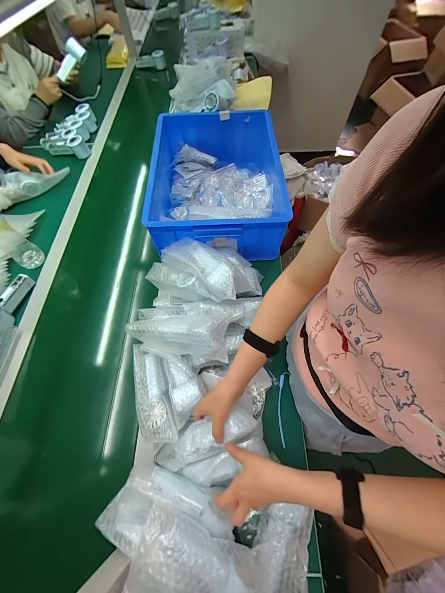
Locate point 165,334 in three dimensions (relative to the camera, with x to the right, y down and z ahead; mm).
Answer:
(-110, 73, 467)

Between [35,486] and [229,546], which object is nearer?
[229,546]

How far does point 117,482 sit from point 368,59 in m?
2.696

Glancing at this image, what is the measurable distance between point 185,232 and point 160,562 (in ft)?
1.856

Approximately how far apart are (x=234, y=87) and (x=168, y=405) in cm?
106.7

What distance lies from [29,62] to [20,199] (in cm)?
72.2

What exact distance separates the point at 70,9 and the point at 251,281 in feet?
5.509

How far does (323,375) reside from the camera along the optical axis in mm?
347

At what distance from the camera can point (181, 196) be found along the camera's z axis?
2.566 feet

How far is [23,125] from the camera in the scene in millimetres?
969

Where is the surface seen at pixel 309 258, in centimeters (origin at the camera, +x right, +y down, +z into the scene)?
(13.0, -5.6, 36.2)

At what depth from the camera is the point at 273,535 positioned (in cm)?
38.5

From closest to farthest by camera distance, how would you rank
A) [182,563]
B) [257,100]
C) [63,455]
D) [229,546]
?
[182,563] → [229,546] → [63,455] → [257,100]

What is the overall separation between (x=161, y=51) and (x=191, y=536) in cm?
176.7

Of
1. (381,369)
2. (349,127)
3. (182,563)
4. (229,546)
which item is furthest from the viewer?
(349,127)

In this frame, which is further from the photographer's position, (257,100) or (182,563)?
(257,100)

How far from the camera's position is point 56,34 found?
53.51 inches

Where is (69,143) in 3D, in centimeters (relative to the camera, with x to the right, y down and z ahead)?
(-55.2, -55.4, 87.0)

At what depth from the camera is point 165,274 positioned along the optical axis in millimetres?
565

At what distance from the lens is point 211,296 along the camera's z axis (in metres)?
0.505

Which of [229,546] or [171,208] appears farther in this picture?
[171,208]

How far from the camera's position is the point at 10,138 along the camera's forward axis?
0.968 m

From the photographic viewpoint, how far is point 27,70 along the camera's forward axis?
102.2 centimetres
